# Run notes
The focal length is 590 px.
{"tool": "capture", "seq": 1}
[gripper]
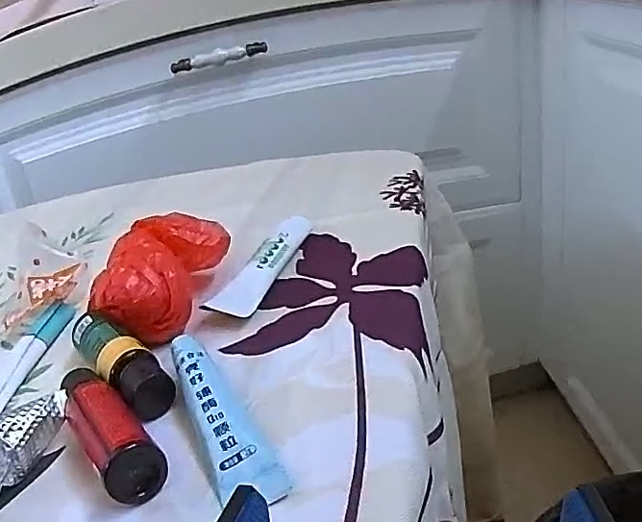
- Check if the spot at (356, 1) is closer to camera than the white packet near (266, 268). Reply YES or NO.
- NO
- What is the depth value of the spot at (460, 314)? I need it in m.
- ~0.548 m
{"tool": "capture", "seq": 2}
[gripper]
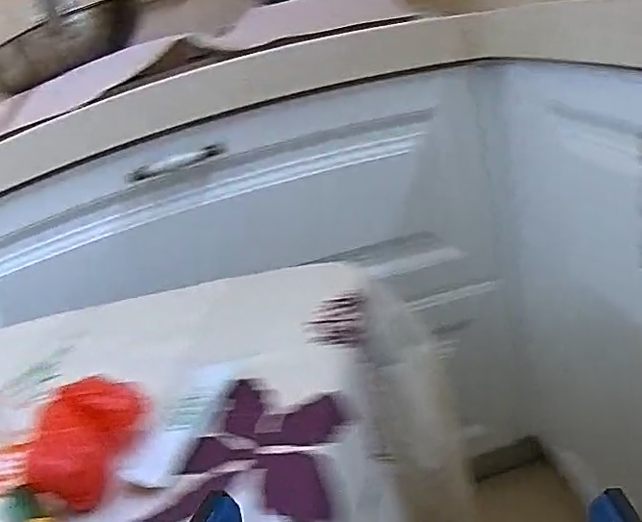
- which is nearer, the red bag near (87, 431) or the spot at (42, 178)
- The red bag near (87, 431)
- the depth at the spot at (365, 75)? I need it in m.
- ~0.708 m
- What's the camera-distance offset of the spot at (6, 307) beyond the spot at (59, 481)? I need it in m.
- ~0.517 m
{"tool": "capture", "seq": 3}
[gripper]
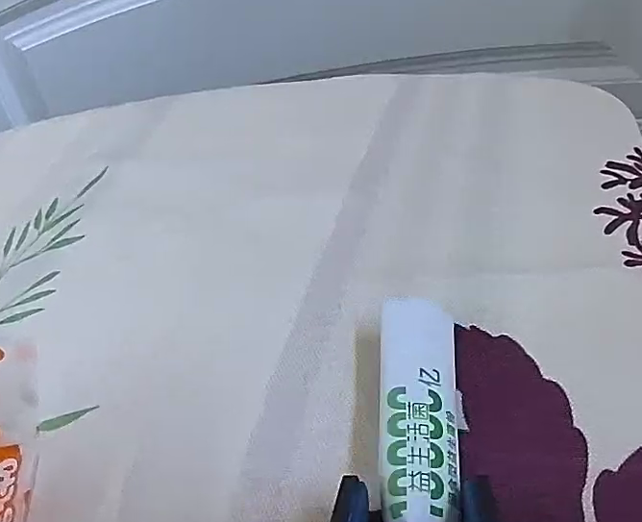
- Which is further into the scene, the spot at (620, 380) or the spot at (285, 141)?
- The spot at (285, 141)
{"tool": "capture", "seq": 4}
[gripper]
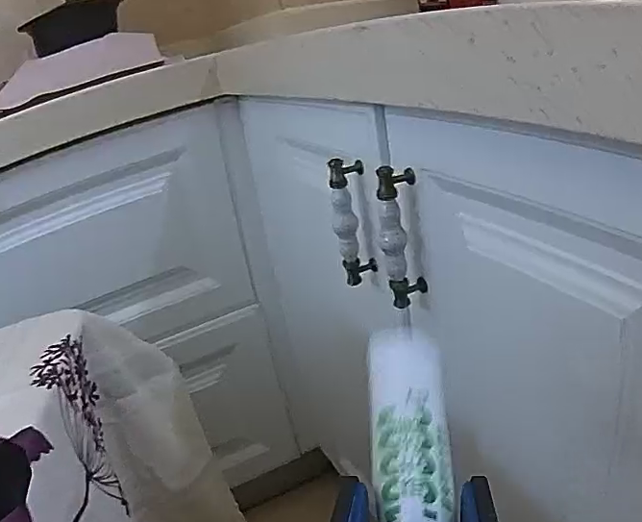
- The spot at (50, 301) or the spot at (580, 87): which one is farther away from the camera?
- The spot at (50, 301)
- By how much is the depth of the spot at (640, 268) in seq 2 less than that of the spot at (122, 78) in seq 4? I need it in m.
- 0.231 m
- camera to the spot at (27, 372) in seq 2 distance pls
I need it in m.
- ~0.435 m
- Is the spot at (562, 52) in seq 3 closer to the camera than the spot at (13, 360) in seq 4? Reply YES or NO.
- NO
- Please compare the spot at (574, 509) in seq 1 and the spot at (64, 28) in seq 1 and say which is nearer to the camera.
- The spot at (574, 509) in seq 1
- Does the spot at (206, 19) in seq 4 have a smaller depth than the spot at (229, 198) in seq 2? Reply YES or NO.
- NO
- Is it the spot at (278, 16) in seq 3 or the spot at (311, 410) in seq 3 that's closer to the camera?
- The spot at (311, 410) in seq 3
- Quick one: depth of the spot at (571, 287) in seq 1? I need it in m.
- ~0.812 m
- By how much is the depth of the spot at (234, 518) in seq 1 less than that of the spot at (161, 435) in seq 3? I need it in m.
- 0.052 m
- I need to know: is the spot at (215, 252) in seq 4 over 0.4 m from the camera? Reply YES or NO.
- YES
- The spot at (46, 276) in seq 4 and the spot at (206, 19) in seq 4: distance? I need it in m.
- ~0.763 m
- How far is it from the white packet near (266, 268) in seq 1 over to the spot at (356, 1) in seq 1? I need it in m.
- ~0.528 m
